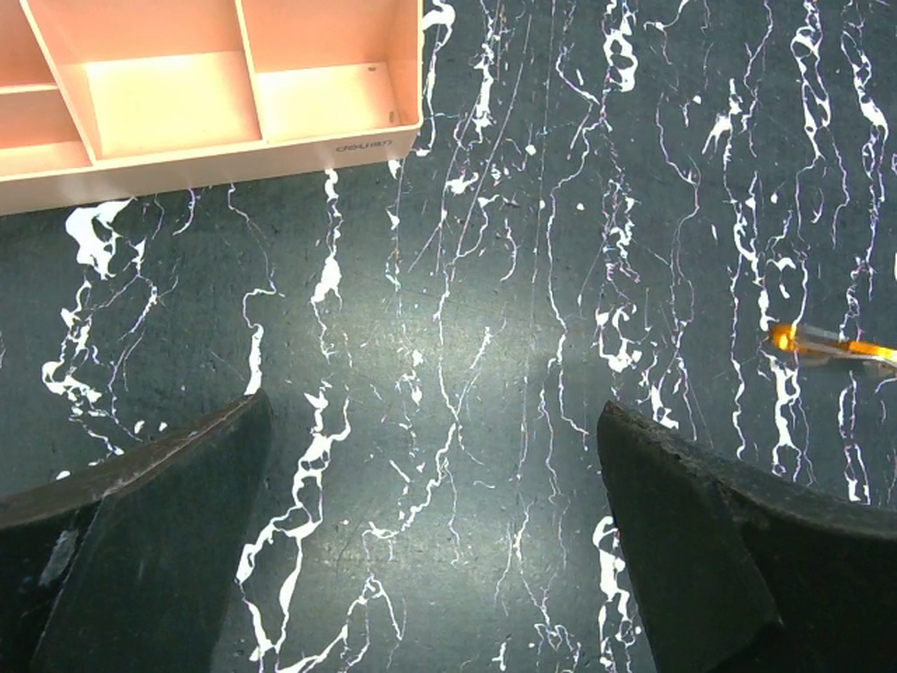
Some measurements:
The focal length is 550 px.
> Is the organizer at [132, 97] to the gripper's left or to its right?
left
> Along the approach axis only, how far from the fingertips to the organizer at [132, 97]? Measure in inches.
7.5
